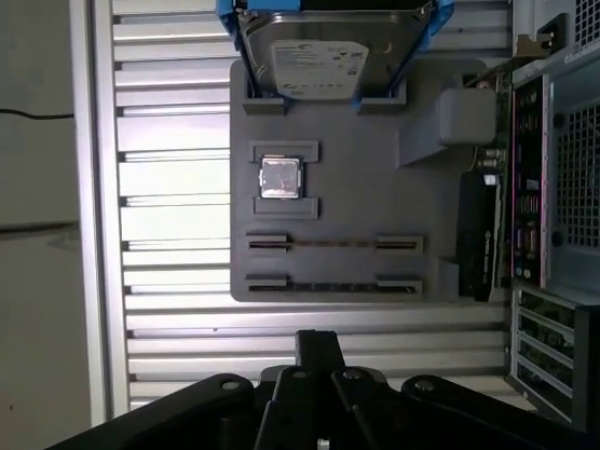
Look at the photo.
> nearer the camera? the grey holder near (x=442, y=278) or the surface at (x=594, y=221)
The surface at (x=594, y=221) is the nearer one.
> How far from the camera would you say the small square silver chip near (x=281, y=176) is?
About 351 millimeters.
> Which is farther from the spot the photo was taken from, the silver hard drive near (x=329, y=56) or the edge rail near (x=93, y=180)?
The edge rail is more distant.
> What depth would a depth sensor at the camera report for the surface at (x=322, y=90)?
It's about 323 millimeters away.
